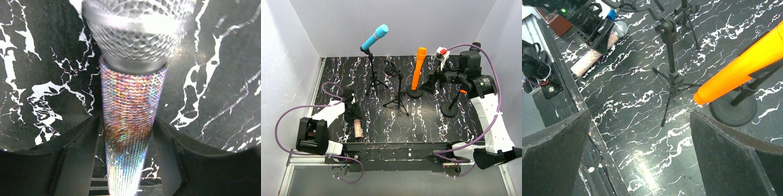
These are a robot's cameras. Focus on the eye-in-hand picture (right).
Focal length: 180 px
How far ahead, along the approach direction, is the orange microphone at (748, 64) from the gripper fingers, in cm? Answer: The orange microphone at (748, 64): 7.7 cm.
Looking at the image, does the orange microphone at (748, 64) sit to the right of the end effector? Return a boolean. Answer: True
